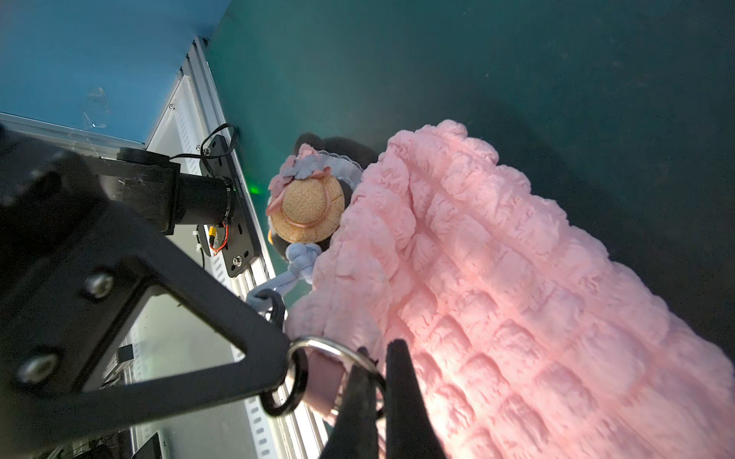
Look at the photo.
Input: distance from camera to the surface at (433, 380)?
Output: 15.4 cm
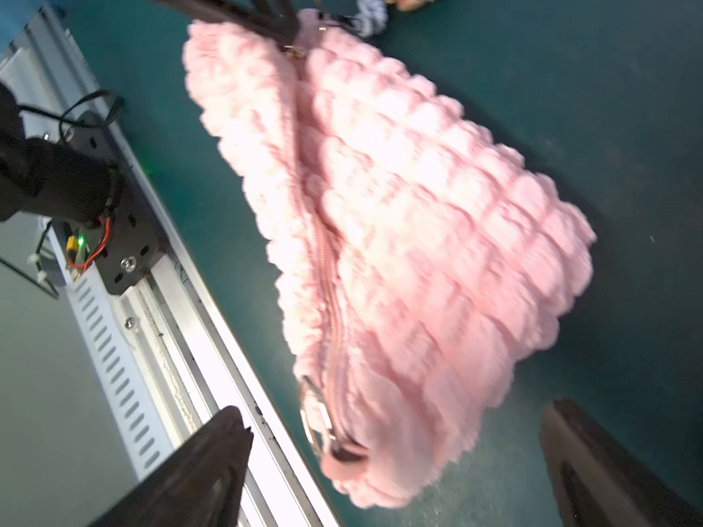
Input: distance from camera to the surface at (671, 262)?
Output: 17.8 cm
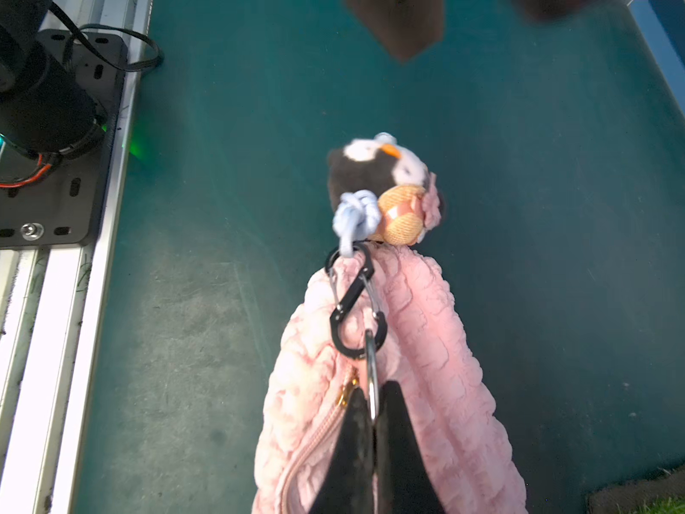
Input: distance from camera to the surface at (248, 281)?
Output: 25.4 cm
